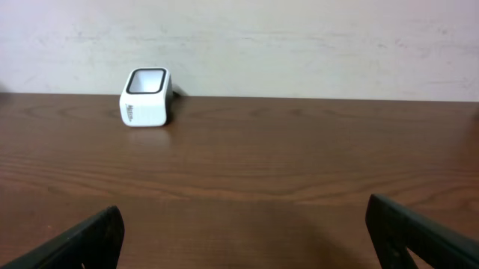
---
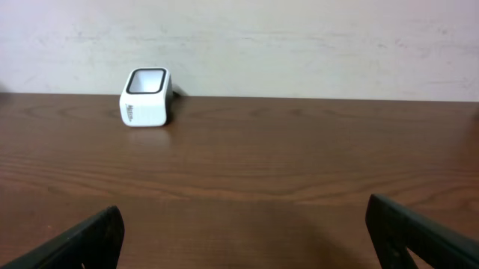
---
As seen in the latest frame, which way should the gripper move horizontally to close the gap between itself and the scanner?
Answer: left
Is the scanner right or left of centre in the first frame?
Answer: left
